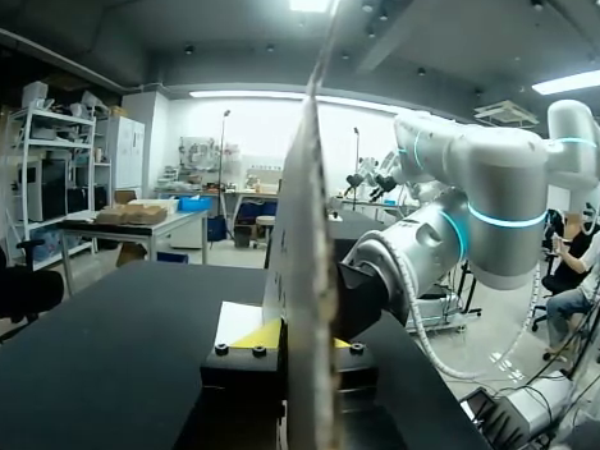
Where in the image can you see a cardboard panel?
(302, 232)

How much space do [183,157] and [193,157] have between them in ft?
0.664

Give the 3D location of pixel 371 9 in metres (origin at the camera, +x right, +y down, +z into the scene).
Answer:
(0.946, -2.741, 2.525)

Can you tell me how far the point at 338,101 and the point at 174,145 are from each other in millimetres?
3096

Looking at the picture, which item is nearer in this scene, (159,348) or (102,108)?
(159,348)

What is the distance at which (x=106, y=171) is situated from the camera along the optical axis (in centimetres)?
288.3

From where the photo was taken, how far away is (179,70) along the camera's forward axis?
3.866 m

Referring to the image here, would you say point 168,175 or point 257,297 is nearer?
point 257,297

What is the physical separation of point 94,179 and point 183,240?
4.868 ft

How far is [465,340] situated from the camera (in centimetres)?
153.1

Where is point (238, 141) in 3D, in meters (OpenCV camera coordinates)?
(-1.082, -1.497, 4.552)

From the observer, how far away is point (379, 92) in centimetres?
413.3

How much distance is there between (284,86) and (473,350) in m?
4.355

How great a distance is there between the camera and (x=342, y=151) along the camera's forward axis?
472.4 cm

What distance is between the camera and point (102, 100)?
320.3 cm

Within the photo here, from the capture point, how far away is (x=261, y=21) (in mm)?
3042

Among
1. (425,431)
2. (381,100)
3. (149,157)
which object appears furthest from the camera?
(381,100)

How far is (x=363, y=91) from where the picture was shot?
4120 mm
